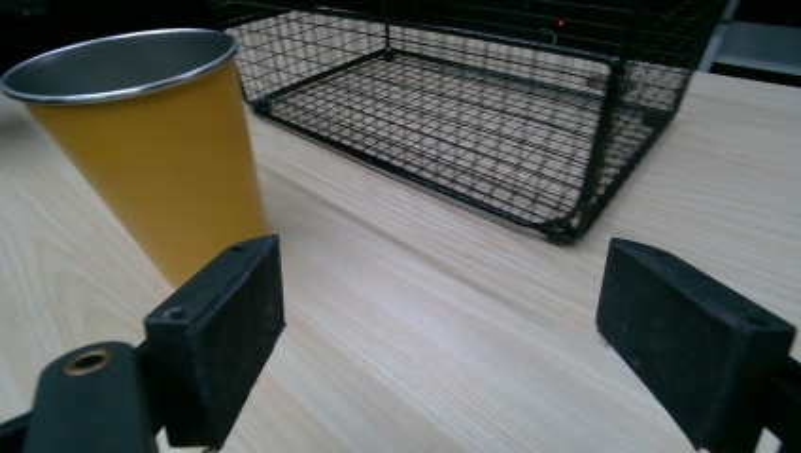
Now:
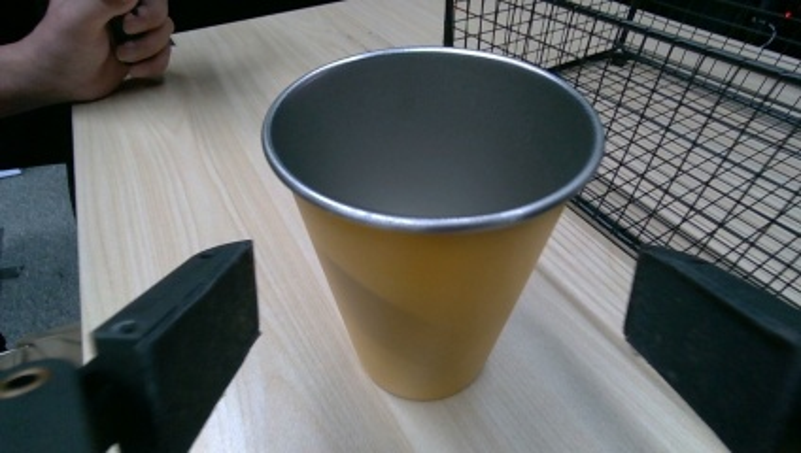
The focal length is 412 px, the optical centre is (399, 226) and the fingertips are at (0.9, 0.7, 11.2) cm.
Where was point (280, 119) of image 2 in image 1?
[18, 76]
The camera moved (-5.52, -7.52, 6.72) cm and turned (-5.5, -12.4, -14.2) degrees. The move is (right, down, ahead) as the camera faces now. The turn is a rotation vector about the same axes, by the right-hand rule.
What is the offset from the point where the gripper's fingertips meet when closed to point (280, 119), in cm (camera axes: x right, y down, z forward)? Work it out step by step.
Match in image 1: (18, 76)
Lens distortion: small
Without the rotation = (18, 76) rotated by (5.5, 12.4, 14.2) degrees = (189, -16)
Shift in y = -16 - 119 = -135 px
Pixels from centre = -16 - 226 = -242 px
Depth = (focal length × move down - pixels from centre × move ahead) / shift = (412 × (-7.52) - (-242) × 6.72) / (-135) = (-3098.24 - (-1626.24)) / (-135) = -1472 / (-135) = 10.9 cm
Right of the camera = (x - centre x) × depth / focal length = (280 - 399) × 10.9 / 412 = -3.1 cm
Down from the camera = (y - centre y) × depth / focal length = (119 - 226) × 10.9 / 412 = -2.8 cm
Offset = (right, down, depth) - fingertips = (-3.1, -2.8, 10.9) - (0.9, 0.7, 11.2) = (-4.0, -3.5, -0.3) cm
Between the fingers? no
